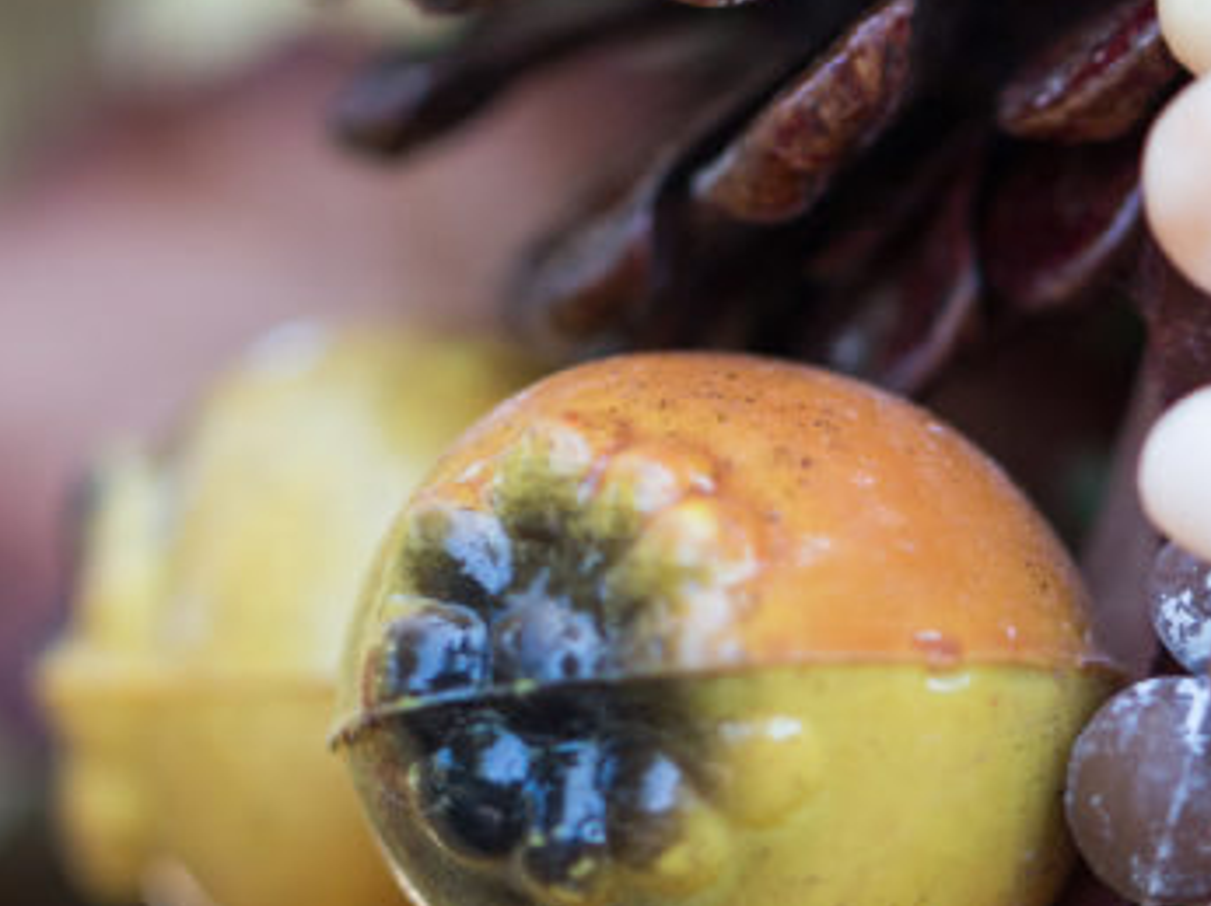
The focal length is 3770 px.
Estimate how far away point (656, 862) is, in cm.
10.7
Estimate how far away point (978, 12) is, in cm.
12.2
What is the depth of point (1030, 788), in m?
0.112
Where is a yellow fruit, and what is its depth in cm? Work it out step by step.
Position in the image: (719, 704)
Edge pixels: (376, 578), (1062, 834)
Size in the image = sqrt((1062 - 376)**2 + (834 - 578)**2) = 732 px
Actual size ~ 2.1 cm
Distance = focal length * actual size / size in the image = 3770 * 2.1 / 732 = 10.8 cm
